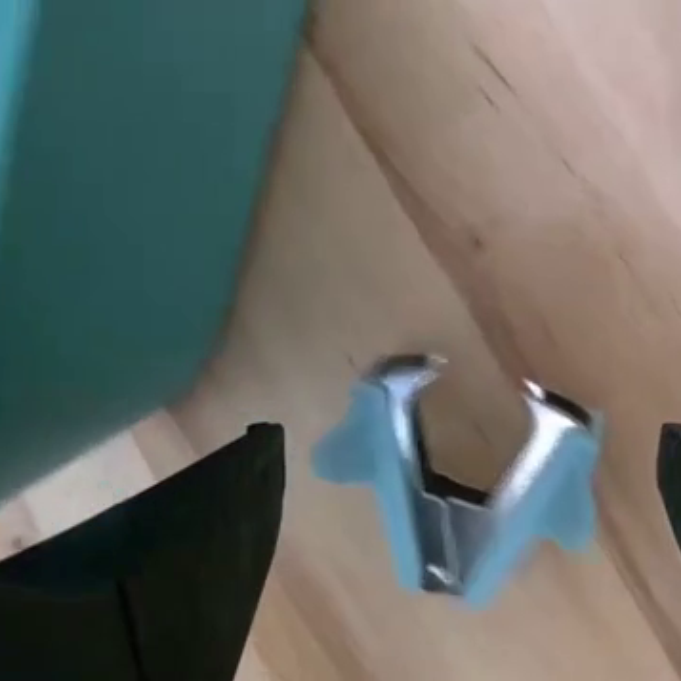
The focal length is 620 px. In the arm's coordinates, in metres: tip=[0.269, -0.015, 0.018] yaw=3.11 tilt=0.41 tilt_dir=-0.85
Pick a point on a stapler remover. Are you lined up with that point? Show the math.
Stapler remover: at (456, 500)
Spot straight below the gripper: (507, 428)
Gap right in the picture ~ -0.007 m
Gap up in the picture ~ -0.012 m
Picture right, in the arm's axes = (cos(yaw), sin(yaw)) = (cos(3.11), sin(3.11)) = (-1.000, 0.032)
Picture up, in the arm's axes = (-sin(yaw), cos(yaw)) = (-0.032, -1.000)
Move = gap right * picture right + gap up * picture up = -0.007 * (-1.000, 0.032) + (-0.012) * (-0.032, -1.000) = (0.007, 0.012) m
Target = tip + move = (0.269, -0.015) + (0.007, 0.012) = (0.276, -0.003) m
Distance to move = sqrt(0.007**2 + 0.012**2) = 0.014 m
Lined up (within 0.02 m)? 0.014 < 0.02, so yes
